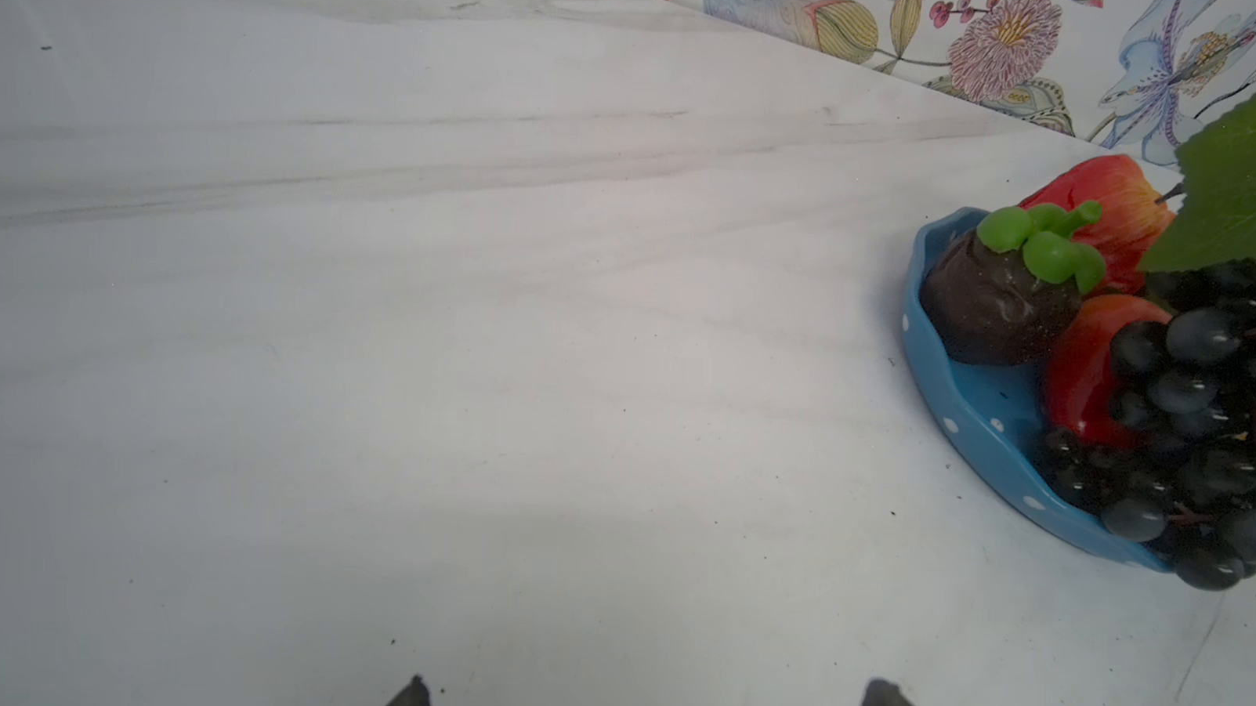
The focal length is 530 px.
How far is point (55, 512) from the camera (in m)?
0.133
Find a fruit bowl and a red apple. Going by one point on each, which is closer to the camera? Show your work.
Fruit bowl: at (994, 389), depth ≈ 24.6 cm
Red apple: at (1083, 382), depth ≈ 21.7 cm
Depths: 21.7 < 24.6
Closer to the camera: red apple
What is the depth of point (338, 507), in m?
0.153
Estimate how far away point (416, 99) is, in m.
0.246
